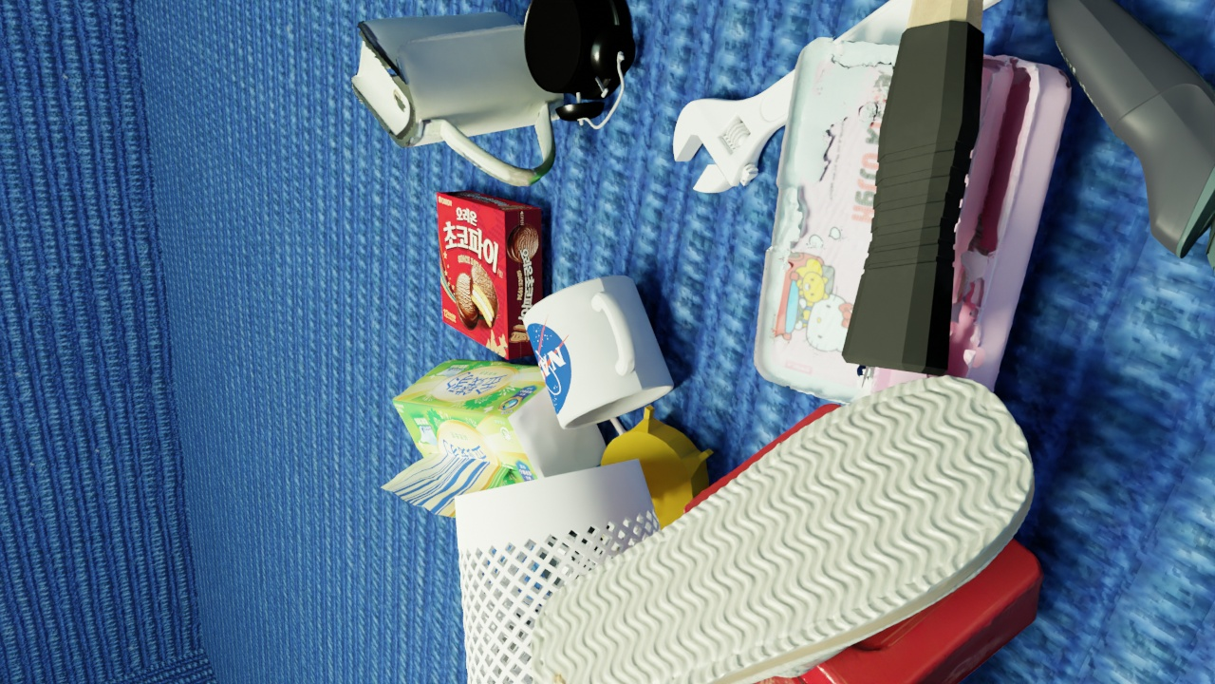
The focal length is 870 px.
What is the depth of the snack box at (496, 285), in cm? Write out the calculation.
Endpoints: (501, 198), (501, 356)
Real size ≈ 15.1 cm
Size in pixels = 356 − 198 = 158 px
Distance = focal length × real size / size in pixels = 870 × 15.1 / 158 = 83.1 cm
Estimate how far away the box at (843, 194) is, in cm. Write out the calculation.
Endpoints: (892, 45), (829, 402)
Real size ≈ 19.1 cm
Size in pixels = √((892 − 829)² + (402 − 45)²) = 363 px
Distance = focal length × real size / size in pixels = 870 × 19.1 / 363 = 45.8 cm
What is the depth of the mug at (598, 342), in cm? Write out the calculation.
Endpoints: (571, 285), (619, 416)
Real size ≈ 10.5 cm
Size in pixels = √((619 − 571)² + (416 − 285)²) = 140 px
Distance = focal length × real size / size in pixels = 870 × 10.5 / 140 = 65.2 cm
